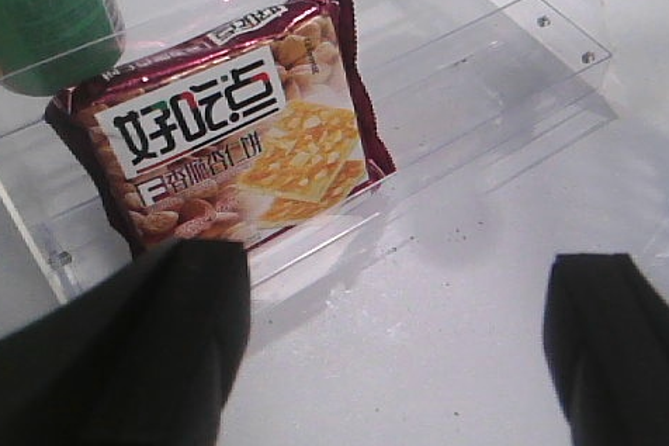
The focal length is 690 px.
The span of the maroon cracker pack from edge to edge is 5.4 inches.
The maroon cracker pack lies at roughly 12.9 inches from the camera.
